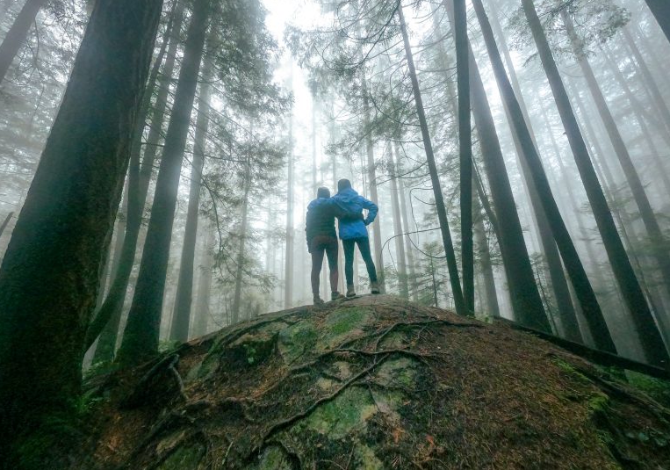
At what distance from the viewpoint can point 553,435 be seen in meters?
1.98

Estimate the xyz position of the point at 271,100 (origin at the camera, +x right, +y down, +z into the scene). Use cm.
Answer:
(-206, -437, 875)

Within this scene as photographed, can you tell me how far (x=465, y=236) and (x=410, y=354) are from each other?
2.20 metres

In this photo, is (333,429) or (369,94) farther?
(369,94)

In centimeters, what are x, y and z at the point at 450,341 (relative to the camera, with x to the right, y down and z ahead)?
(132, 121, 307)

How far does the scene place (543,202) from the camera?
4.96 metres

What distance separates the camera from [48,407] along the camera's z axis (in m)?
2.24

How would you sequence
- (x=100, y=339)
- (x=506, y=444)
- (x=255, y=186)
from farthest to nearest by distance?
(x=255, y=186) > (x=100, y=339) > (x=506, y=444)

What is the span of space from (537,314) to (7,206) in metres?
43.7

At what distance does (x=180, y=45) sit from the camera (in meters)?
8.15

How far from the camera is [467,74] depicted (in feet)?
13.0

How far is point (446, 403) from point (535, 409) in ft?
2.39

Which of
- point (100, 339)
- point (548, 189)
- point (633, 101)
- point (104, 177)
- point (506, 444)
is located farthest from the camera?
point (633, 101)

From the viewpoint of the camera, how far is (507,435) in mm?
1956

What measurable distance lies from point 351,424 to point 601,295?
21769mm

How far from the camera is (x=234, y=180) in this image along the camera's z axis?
10.6 meters

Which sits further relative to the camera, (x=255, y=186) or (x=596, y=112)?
(x=596, y=112)

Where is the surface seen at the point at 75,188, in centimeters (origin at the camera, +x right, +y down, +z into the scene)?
(-243, -43, 252)

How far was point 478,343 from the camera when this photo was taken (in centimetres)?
317

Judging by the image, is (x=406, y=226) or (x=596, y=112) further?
(x=596, y=112)

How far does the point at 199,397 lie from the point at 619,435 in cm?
367

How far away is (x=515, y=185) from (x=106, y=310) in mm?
54388

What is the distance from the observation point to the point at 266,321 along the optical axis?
382 centimetres
